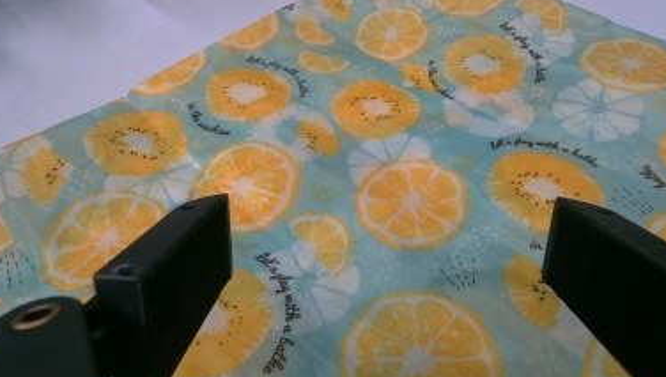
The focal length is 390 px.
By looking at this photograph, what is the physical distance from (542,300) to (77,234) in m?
0.194

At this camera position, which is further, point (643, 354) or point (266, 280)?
point (266, 280)

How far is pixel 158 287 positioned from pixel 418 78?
0.628 ft

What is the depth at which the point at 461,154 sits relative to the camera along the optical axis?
0.606 feet

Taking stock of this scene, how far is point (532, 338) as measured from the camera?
13.1 centimetres

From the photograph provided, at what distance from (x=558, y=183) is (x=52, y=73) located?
31.1cm

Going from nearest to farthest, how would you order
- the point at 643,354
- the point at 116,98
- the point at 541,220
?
the point at 643,354
the point at 541,220
the point at 116,98

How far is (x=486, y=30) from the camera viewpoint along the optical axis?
23.9 cm

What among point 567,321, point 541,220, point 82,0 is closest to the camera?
point 567,321

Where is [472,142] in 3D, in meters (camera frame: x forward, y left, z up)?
(0.189, -0.070, 0.023)

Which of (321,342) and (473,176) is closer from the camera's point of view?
(321,342)

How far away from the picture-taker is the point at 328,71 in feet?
0.753

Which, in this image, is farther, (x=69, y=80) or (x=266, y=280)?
(x=69, y=80)

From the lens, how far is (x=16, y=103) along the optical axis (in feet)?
0.791

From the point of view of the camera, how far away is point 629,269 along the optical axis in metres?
0.070

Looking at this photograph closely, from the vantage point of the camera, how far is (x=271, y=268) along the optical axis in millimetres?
157

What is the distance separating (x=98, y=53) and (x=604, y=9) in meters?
0.361

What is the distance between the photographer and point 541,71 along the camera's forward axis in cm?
21.7

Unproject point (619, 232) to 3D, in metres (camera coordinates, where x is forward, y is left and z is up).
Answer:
(0.075, -0.058, -0.009)

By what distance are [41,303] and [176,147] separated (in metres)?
0.147

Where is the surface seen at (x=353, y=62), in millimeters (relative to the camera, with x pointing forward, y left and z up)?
(233, -13, 77)

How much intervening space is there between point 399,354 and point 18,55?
1.048 feet

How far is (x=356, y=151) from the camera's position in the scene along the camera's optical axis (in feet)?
0.626
